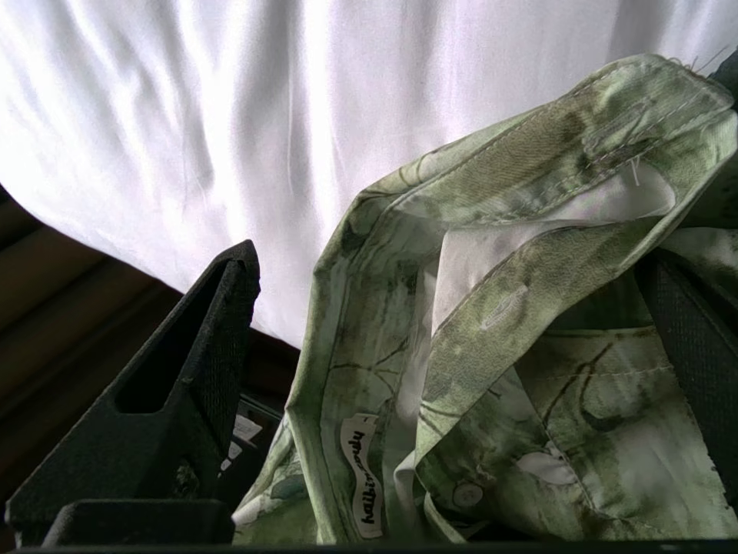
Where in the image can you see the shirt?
(534,324)

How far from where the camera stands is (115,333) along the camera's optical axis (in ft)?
4.349

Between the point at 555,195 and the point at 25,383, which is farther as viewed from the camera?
the point at 25,383

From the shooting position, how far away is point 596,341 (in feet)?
0.446

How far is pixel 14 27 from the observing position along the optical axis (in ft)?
0.996

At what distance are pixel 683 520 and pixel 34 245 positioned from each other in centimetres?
126.0

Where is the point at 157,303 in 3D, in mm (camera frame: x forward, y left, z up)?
(1400, 573, -72)

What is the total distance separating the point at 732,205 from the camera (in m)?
0.122

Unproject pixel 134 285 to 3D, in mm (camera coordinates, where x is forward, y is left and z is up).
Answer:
(1295, 586, -22)

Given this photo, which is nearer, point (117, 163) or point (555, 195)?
point (555, 195)

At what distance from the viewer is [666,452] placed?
6.36 inches

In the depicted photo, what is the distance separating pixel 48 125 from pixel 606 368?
37.4cm

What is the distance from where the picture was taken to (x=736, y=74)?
107 mm

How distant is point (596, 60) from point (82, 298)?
4.239ft

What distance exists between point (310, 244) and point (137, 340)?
1.255 meters

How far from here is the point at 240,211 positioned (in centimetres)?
29.1

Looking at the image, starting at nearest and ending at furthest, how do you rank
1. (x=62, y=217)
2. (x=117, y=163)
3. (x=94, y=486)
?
(x=94, y=486), (x=117, y=163), (x=62, y=217)

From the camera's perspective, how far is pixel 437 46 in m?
0.158
